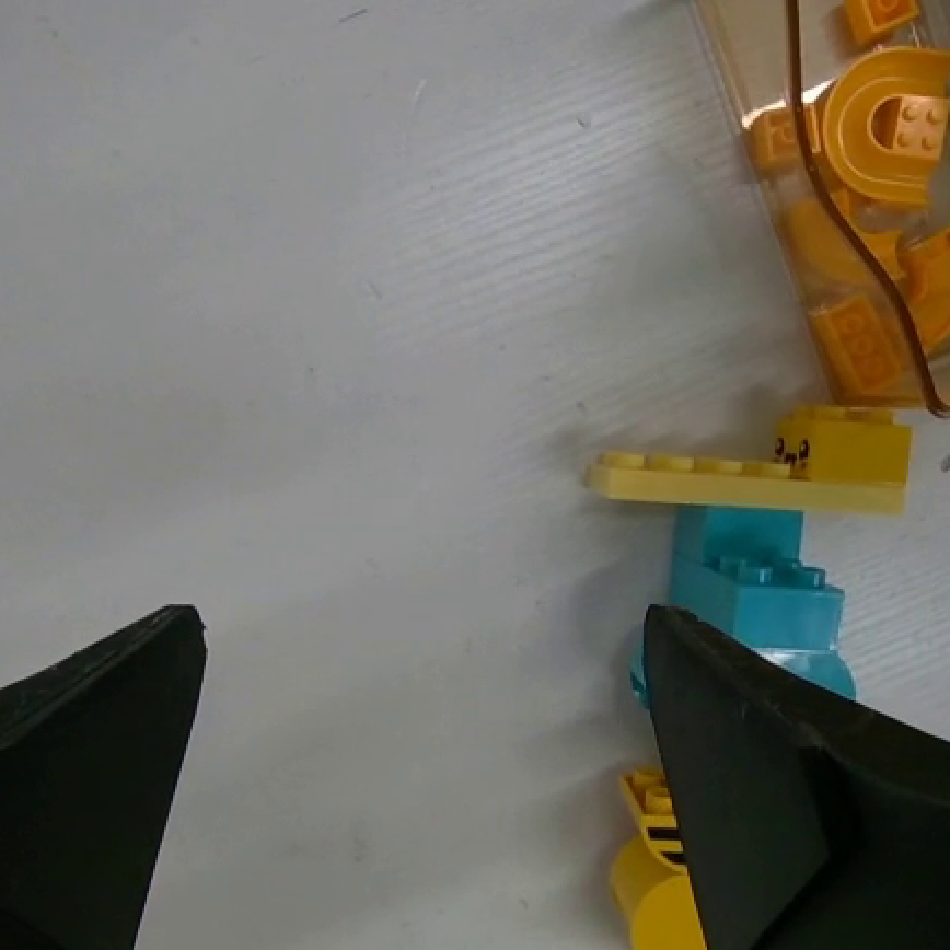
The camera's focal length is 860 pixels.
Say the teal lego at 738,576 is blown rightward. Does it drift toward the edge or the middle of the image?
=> the edge
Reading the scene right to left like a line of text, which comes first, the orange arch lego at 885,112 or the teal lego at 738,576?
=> the orange arch lego
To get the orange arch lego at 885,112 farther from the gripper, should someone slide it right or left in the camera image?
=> right
